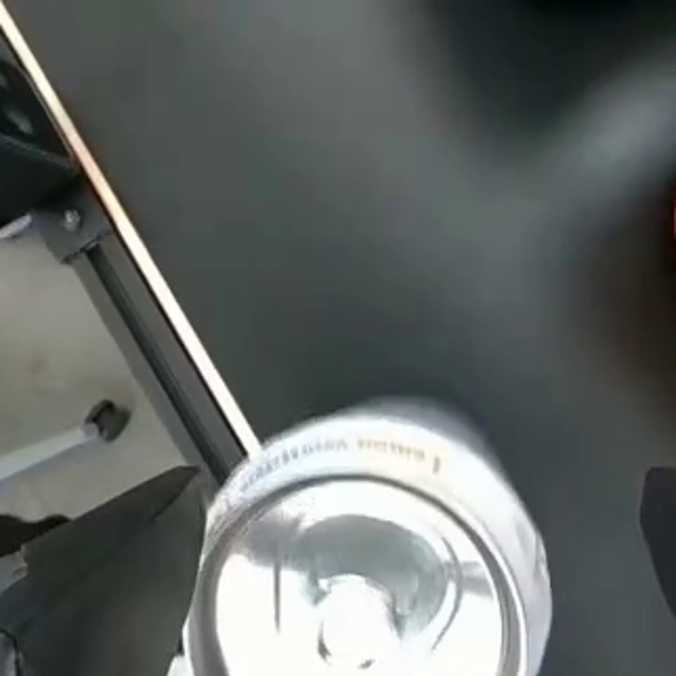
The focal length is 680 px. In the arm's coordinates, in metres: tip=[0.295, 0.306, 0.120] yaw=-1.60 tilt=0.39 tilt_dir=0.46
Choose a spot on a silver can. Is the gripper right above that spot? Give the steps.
Silver can: pixel (360, 599)
Going straight down, the gripper lands at: (423, 498)
Error right in the picture ≈ -0.008 m
Error up in the picture ≈ -0.012 m
Picture right, in the arm's axes = (cos(yaw), sin(yaw)) = (cos(-1.60), sin(-1.60)) = (-0.029, -1.000)
Picture up, in the arm's axes = (-sin(yaw), cos(yaw)) = (1.000, -0.029)
Move = error right · picture right + error up · picture up = -0.008 · (-0.029, -1.000) + (-0.012) · (1.000, -0.029) = (-0.012, 0.008) m
Target = tip + move = (0.295, 0.306) + (-0.012, 0.008) = (0.283, 0.314) m
Distance to move = √((-0.012)² + 0.008²) = 0.014 m
Lined up (within 0.02 m)? 0.014 < 0.02, so yes
